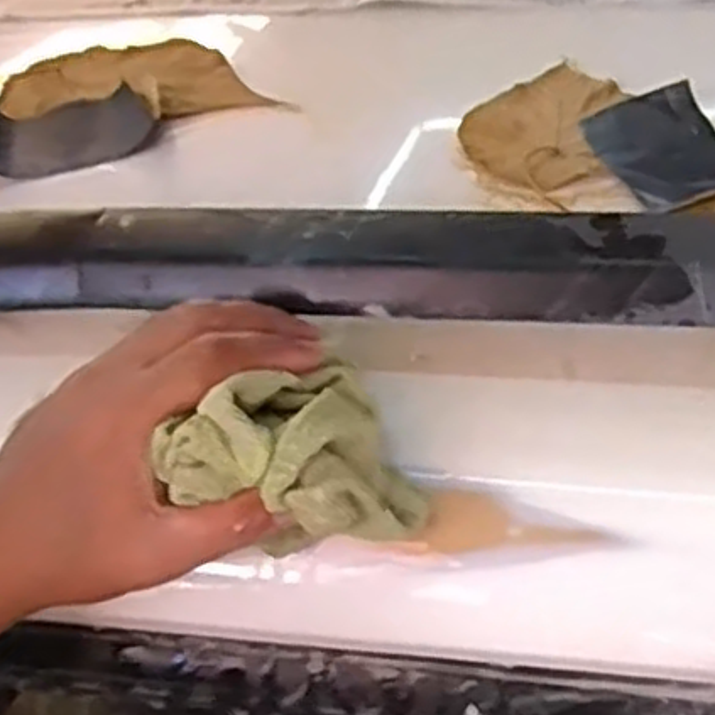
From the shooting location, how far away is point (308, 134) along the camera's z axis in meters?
0.641

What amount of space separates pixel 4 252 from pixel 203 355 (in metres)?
0.150

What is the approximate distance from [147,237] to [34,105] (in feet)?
0.905

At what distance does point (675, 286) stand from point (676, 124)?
0.198 metres

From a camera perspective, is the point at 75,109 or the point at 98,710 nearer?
the point at 98,710

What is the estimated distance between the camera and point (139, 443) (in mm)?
392

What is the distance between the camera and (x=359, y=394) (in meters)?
0.423

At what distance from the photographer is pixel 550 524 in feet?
1.311

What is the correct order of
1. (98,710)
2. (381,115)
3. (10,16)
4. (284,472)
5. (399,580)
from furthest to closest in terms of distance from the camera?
(10,16), (381,115), (98,710), (399,580), (284,472)

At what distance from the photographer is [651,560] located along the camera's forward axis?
39.2 cm

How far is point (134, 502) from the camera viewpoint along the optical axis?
1.287 feet

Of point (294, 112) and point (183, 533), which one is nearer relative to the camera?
point (183, 533)

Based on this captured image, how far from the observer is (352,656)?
426mm

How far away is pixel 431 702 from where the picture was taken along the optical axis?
16.43 inches

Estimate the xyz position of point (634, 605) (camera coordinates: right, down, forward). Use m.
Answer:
(0.108, 0.097, 0.392)

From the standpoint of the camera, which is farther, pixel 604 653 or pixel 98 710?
pixel 98 710

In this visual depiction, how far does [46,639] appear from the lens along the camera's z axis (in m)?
0.464

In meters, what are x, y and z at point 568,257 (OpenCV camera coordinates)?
(0.086, -0.041, 0.415)

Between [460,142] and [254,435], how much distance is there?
27.7cm

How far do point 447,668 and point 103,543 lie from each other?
142 mm

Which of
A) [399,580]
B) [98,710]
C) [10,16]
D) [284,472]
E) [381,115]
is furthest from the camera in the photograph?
[10,16]

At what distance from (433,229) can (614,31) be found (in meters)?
0.328

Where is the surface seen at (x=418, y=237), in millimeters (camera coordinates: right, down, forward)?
(26, -51, 446)
